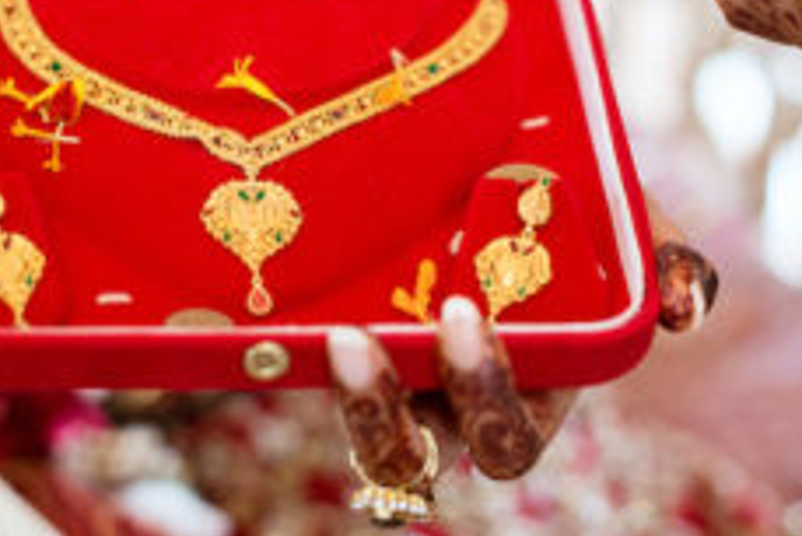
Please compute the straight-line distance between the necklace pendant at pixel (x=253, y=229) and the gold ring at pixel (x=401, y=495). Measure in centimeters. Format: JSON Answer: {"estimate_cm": 8.2}
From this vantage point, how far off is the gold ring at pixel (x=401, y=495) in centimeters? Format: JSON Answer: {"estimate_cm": 58.5}
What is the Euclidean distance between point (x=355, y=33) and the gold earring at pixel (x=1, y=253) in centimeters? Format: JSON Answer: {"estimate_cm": 11.9}
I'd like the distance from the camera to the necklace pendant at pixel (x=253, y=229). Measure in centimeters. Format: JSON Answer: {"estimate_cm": 62.6}
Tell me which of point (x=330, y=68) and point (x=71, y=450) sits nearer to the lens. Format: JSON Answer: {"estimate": "point (x=330, y=68)"}
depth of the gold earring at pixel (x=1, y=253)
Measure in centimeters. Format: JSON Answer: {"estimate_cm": 60.7}
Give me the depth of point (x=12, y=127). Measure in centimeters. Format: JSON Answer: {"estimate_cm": 64.0}
